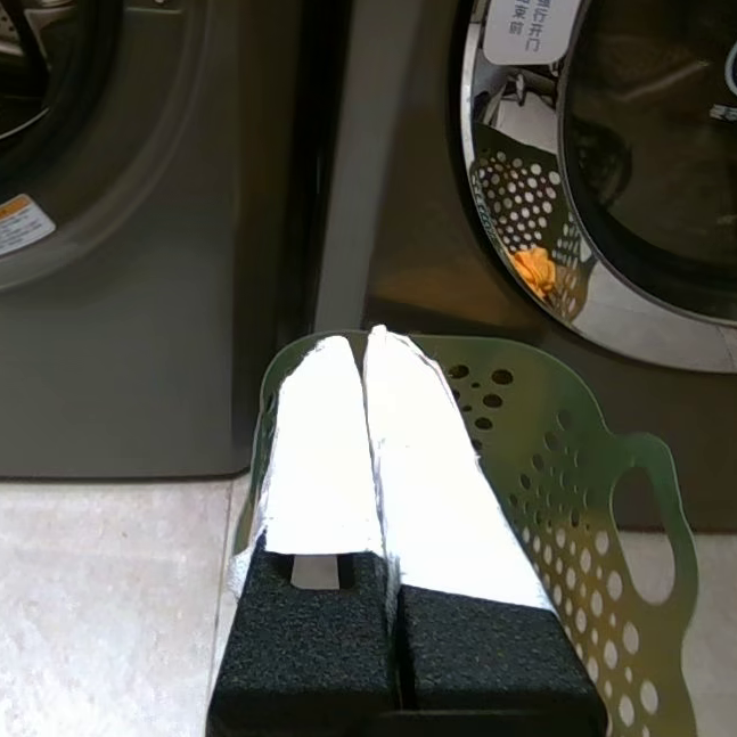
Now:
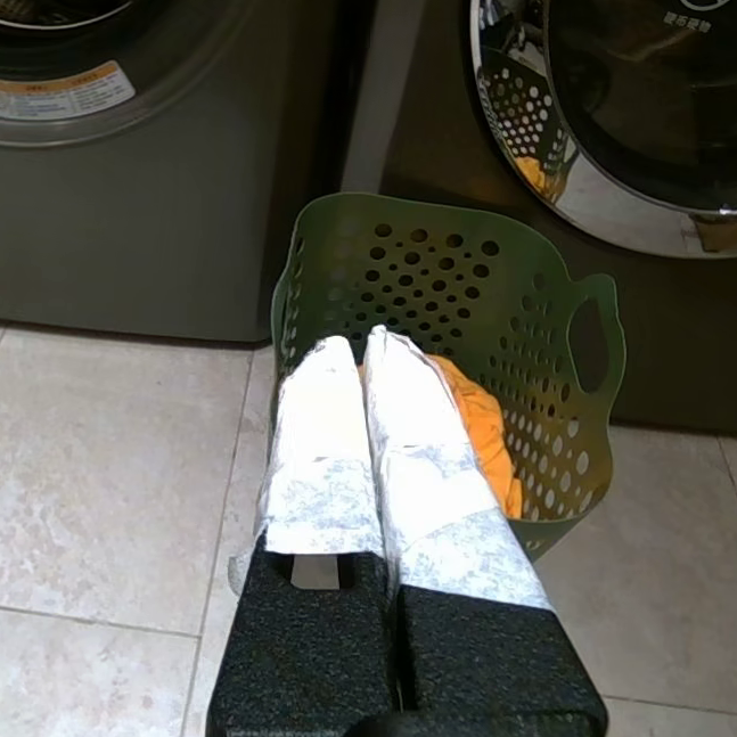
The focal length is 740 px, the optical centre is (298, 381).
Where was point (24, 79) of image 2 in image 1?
out of view
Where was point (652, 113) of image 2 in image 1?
[694, 218]
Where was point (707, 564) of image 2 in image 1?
out of view
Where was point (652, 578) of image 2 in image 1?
[720, 735]
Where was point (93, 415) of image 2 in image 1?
[49, 586]
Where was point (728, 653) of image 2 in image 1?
out of view
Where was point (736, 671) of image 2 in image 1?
out of view
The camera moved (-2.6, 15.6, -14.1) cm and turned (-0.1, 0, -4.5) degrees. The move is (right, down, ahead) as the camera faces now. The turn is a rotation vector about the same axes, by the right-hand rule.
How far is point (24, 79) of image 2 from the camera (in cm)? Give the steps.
Match in image 1: out of view, so can't triangulate
Depth: about 77.6 cm
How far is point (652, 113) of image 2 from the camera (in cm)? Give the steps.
Match in image 1: (694, 218)
Lens distortion: small
Without the rotation = (694, 218) rotated by (0.1, 0, 4.5) degrees = (706, 248)
Parallax in y = 248 - 113 = 135 px
Pixels from centre = 248 - 381 = -133 px
Depth = (focal length * move down - pixels from centre * move ahead) / parallax = (740 * 15.6 - (-133) * (-14.1)) / 135 = (11544 - 1875.3) / 135 = 9668.7 / 135 = 71.6 cm
